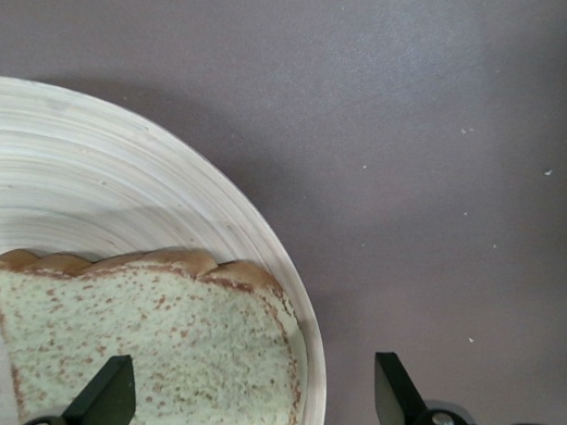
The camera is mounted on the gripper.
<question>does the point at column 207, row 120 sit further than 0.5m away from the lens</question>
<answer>No.</answer>
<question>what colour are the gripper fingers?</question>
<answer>black</answer>
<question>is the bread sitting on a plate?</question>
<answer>yes</answer>
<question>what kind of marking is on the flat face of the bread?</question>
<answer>small brown speckles</answer>
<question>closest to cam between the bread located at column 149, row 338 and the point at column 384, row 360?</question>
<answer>The point at column 384, row 360.</answer>
